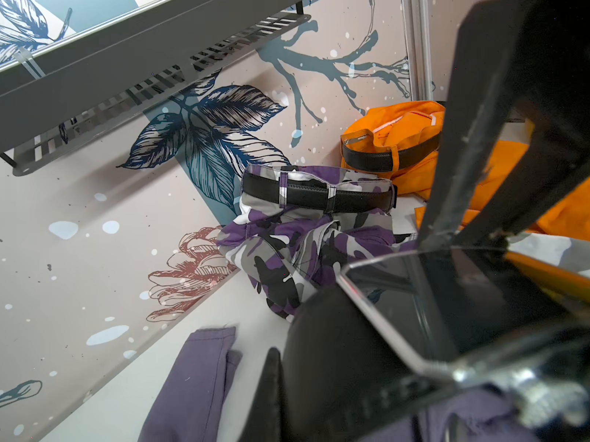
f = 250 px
depth from camera for the spot at [93, 308] -> 43.6 cm.
From the spot at [93, 308], how far is the spot at [275, 264]? -> 34.9 cm.
Depth estimate for the spot at [275, 264], please. -> 37.4 cm.
From this vantage point, how far off is the spot at [414, 69]? -> 69.3 cm.
How much greater is the camera distance to the spot at [173, 401] than to the spot at [501, 231]? -> 26.5 cm.
How far into the scene is the spot at [432, 132], counting from the camera? -> 48.9 cm.
Checking: how far is the spot at [326, 206] from my camera right now? -> 40.7 cm.
